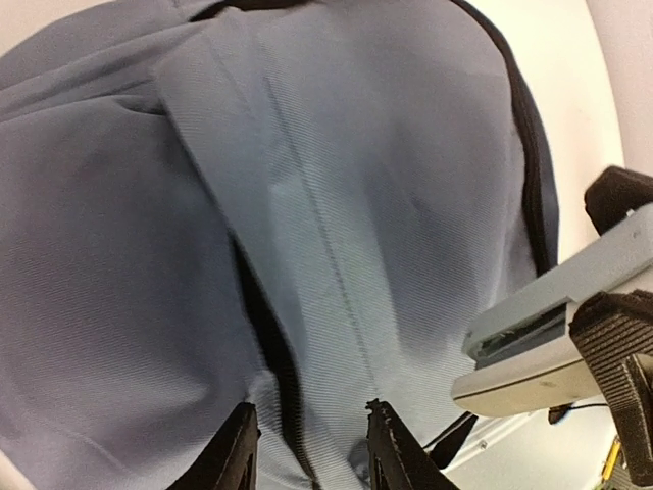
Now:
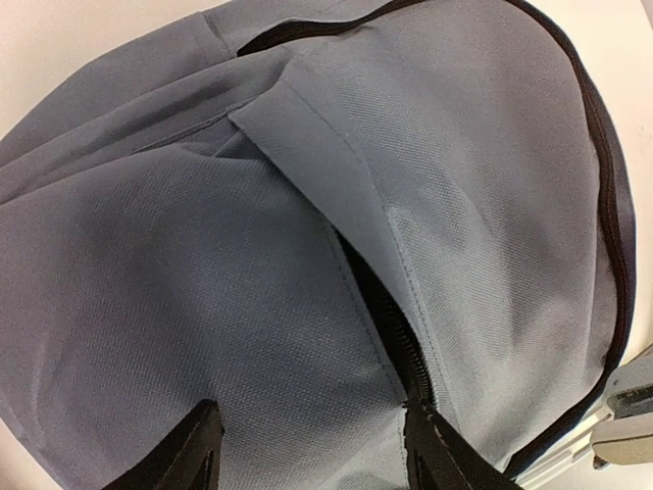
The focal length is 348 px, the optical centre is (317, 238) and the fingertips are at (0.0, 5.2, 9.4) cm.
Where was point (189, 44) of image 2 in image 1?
[148, 11]
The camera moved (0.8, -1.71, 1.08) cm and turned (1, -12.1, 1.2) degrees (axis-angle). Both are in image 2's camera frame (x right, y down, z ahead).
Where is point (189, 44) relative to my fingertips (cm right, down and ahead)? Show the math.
Match in image 1: (148, 11)
Lens distortion: too large to triangulate
Estimated depth ≈ 15.5 cm
Right of the camera ≈ -6.8 cm
Down from the camera ≈ -10.2 cm
Offset = (right, down, depth) - fingertips = (-6.8, -10.2, 15.5) - (0.0, 5.2, 9.4) = (-6.8, -15.4, 6.1) cm
If I closed now, would that point be between the fingertips? no
